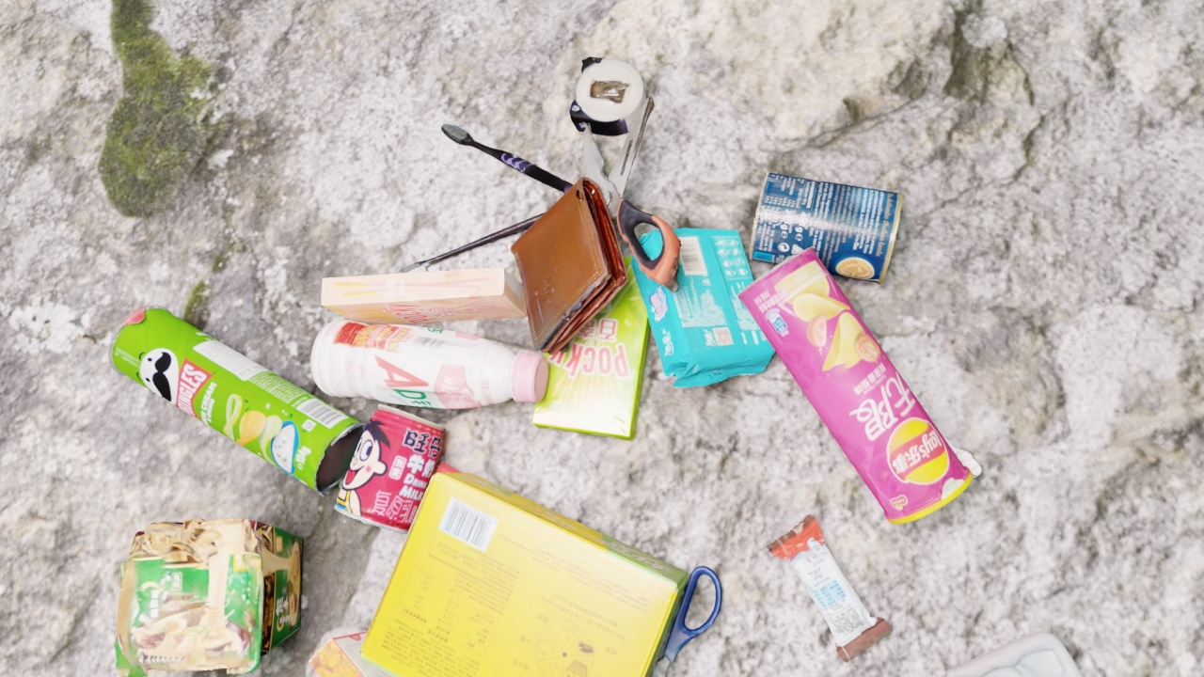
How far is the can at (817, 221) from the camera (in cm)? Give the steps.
Opposite edges: (755, 216), (896, 239)
Physical size across the line of sight ≈ 11.7 cm
Size in the image = √((896 - 755)² + (239 - 216)²) = 143 px
Focal length ≈ 860 px
Distance = focal length × physical size / size in the image = 860 × 11.7 / 143 = 70.4 cm
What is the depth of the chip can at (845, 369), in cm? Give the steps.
Opposite edges: (779, 264), (942, 507)
Physical size across the line of sight ≈ 22.4 cm
Size in the image = √((942 - 779)² + (507 - 264)²) = 293 px
Distance = focal length × physical size / size in the image = 860 × 22.4 / 293 = 65.7 cm
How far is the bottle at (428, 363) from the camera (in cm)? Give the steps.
Opposite edges: (310, 356), (548, 380)
Physical size across the line of sight ≈ 20.2 cm
Size in the image = √((548 - 310)² + (380 - 356)²) = 239 px
Distance = focal length × physical size / size in the image = 860 × 20.2 / 239 = 72.7 cm
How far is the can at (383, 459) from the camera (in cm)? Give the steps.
Opposite edges: (412, 414), (365, 523)
Physical size across the line of sight ≈ 9.9 cm
Size in the image = √((412 - 365)² + (523 - 414)²) = 119 px
Distance = focal length × physical size / size in the image = 860 × 9.9 / 119 = 71.5 cm
